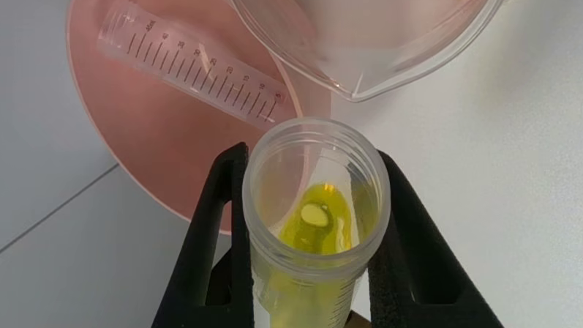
### What's the depth of the spot at (129, 321) in this frame? Use a full sentence.
The picture puts the spot at (129, 321) at a depth of 64.1 centimeters.

### How long would a straight line from the spot at (36, 282) to the spot at (573, 225) be? Use a full sentence.
The estimated distance from the spot at (573, 225) to the spot at (36, 282) is 41.9 centimeters.

### How far is it from the spot at (143, 69) over to the spot at (66, 160)? Use a full sentence.
The estimated distance from the spot at (66, 160) to the spot at (143, 69) is 18.0 centimeters.

### Would you say the spot at (36, 282) or the spot at (573, 225) is farther from the camera? Use a full sentence.
Given the spot at (36, 282) and the spot at (573, 225), the farther one from the lens is the spot at (36, 282).

### Which one is closer to the lens, the spot at (36, 162) or the spot at (143, 69), in this image? Use a full sentence.
Of the two, the spot at (36, 162) and the spot at (143, 69), the one nearest the camera is the spot at (143, 69).

